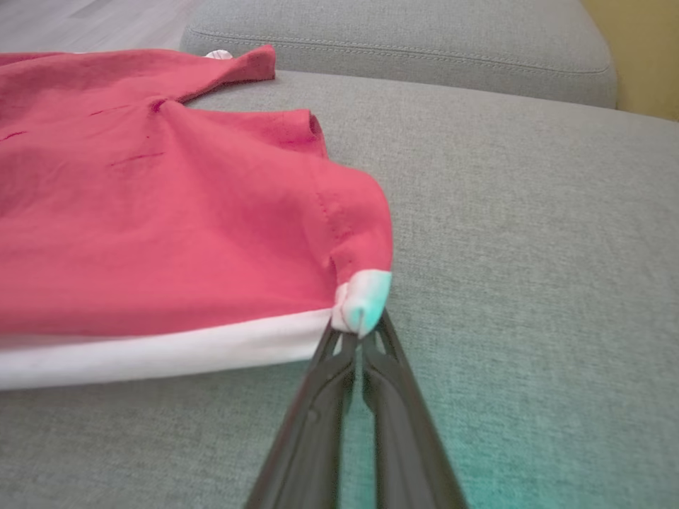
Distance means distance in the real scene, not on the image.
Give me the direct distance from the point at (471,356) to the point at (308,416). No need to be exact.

It comes to 3 inches.

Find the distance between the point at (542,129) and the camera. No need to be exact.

It's about 9 inches away.

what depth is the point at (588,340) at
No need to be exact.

That's 5 inches.

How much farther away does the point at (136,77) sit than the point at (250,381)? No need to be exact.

By about 5 inches.

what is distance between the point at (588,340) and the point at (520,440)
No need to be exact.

Roughly 2 inches.

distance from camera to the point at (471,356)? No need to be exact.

I'd estimate 5 inches.

